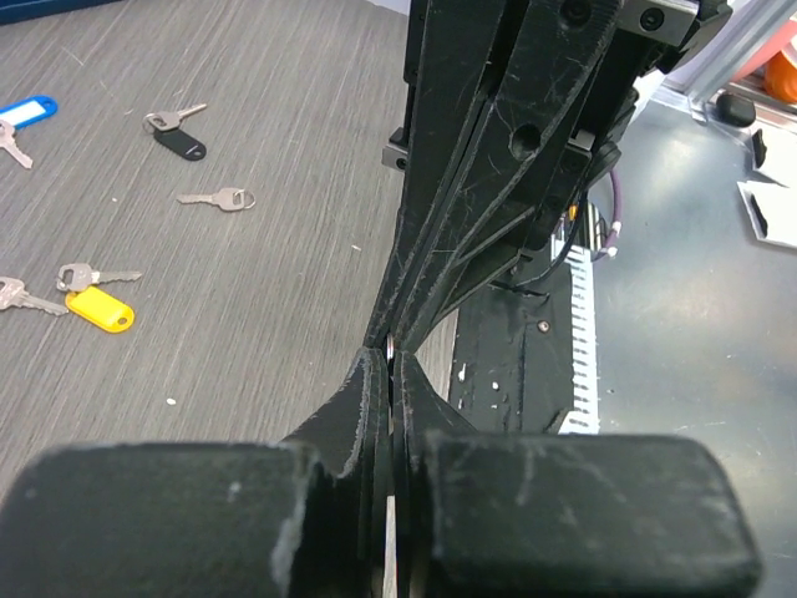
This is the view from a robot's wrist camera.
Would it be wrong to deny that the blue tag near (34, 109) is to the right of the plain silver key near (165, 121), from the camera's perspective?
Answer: no
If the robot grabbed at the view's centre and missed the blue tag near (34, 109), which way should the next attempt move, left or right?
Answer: left
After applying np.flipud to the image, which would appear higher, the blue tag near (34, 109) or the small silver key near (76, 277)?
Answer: the small silver key
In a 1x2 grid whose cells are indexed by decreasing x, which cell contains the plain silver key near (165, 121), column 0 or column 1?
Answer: column 1
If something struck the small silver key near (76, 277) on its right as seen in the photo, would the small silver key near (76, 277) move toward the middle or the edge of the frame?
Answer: the edge
